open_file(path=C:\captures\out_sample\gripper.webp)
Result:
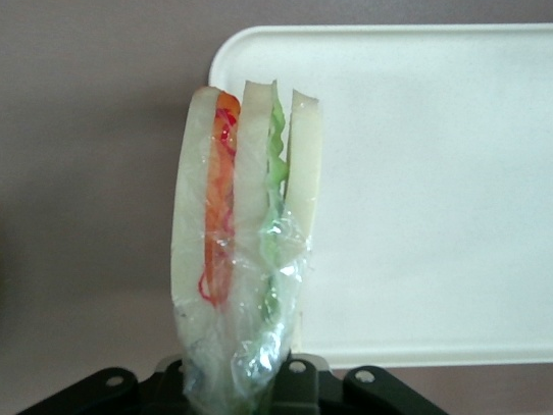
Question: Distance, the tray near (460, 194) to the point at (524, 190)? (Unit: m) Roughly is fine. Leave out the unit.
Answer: 0.05

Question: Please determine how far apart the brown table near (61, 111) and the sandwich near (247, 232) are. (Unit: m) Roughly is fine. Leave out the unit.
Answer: 0.21

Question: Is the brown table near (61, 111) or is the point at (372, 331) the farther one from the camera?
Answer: point at (372, 331)

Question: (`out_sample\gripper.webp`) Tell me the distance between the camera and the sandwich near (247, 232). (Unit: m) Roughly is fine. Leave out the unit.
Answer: 0.11

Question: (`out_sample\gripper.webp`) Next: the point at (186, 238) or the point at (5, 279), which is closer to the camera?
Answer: point at (186, 238)

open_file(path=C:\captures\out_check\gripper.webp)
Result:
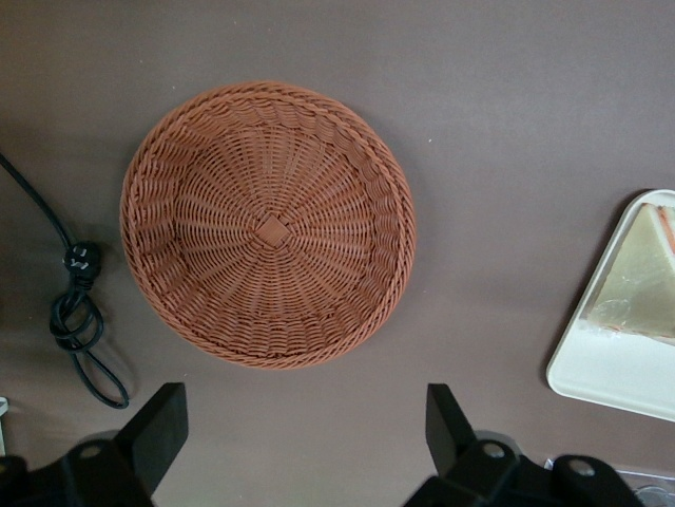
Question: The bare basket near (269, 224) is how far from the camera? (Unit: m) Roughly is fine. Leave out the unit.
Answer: 0.44

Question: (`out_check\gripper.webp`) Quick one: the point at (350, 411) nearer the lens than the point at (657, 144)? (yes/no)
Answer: No

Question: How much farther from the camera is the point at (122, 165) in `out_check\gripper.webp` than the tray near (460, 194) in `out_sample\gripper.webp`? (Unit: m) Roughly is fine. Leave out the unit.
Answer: 0.15

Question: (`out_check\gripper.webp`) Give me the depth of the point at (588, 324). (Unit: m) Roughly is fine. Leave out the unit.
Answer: 0.48

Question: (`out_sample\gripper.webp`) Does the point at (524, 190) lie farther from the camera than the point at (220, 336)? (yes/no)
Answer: Yes

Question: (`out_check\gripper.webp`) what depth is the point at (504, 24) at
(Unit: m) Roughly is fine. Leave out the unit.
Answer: 0.39

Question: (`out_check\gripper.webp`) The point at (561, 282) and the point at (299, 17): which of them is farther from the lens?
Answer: point at (561, 282)

